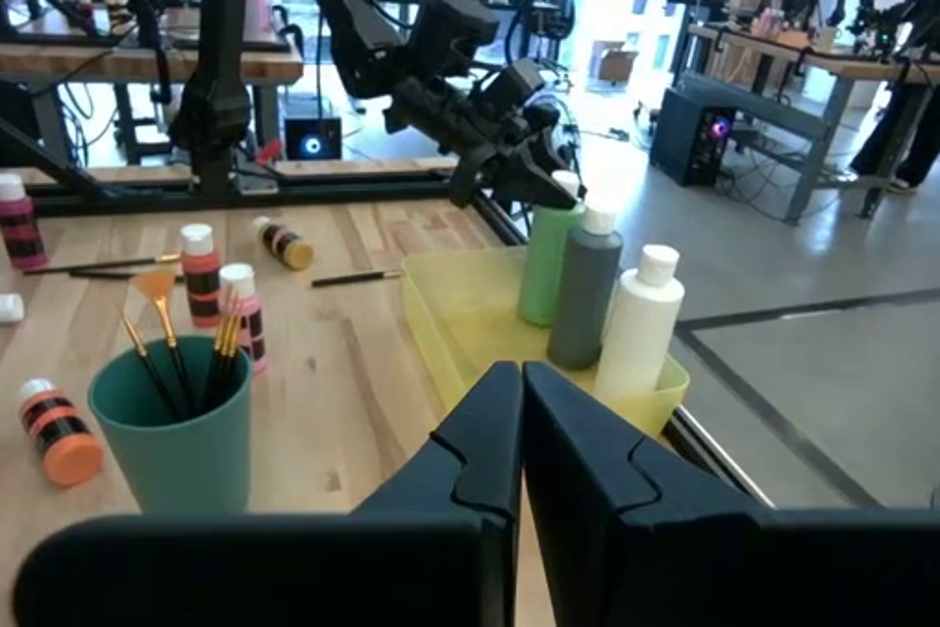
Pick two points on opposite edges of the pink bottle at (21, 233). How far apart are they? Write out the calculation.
Physical size ≈ 9.9 cm
Opposite edges: (2, 175), (33, 266)
Size in the image = √((33 - 2)² + (266 - 175)²) = 96 px
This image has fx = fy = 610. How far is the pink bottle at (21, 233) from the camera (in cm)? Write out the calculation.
Depth = focal length × physical size / size in the image = 610 × 9.9 / 96 = 62.9 cm
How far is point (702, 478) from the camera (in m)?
0.06
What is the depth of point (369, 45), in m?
0.58
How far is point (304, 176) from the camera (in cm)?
90.2
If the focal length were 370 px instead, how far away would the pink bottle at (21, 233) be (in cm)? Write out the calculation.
Depth = focal length × physical size / size in the image = 370 × 9.9 / 96 = 38.2 cm
